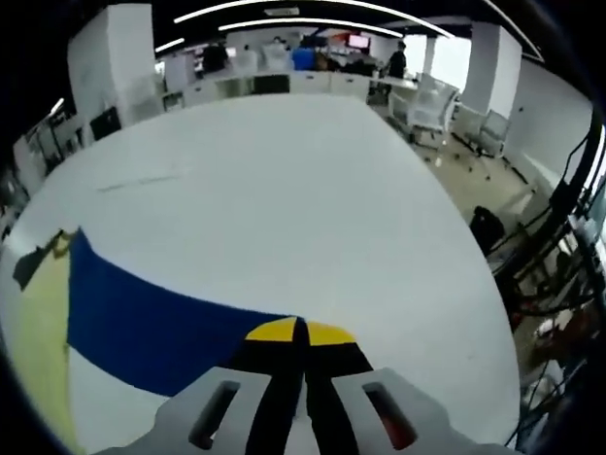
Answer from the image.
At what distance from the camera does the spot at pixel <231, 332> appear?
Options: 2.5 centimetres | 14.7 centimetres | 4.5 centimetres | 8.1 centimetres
14.7 centimetres
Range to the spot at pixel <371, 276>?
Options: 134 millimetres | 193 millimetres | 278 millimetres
193 millimetres
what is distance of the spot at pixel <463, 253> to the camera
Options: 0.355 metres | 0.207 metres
0.207 metres
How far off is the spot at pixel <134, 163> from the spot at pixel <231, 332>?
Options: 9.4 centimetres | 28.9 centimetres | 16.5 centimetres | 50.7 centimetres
50.7 centimetres
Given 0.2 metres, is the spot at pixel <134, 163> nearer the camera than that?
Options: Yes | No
No
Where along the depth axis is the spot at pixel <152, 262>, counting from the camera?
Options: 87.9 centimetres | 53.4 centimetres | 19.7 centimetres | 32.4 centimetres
19.7 centimetres
